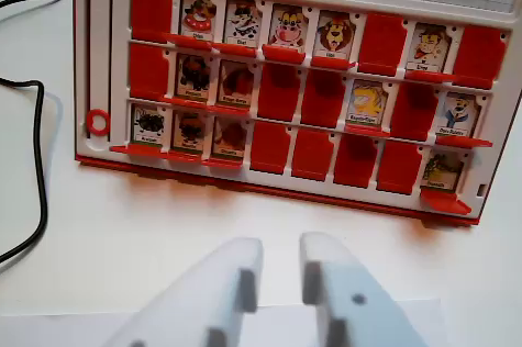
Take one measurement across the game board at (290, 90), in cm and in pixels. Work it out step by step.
Actual size: about 30.5 cm
Edge pixels: (75, 90), (521, 90)
Apparent size = 521 - 75 = 446 px
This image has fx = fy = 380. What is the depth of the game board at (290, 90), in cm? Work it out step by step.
Distance = focal length * actual size / apparent size = 380 * 30.5 / 446 = 26.0 cm
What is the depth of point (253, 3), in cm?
25.2
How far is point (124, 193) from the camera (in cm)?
29.1
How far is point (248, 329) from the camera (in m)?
0.242
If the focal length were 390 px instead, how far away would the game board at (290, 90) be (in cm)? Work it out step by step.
Distance = focal length * actual size / apparent size = 390 * 30.5 / 446 = 26.7 cm
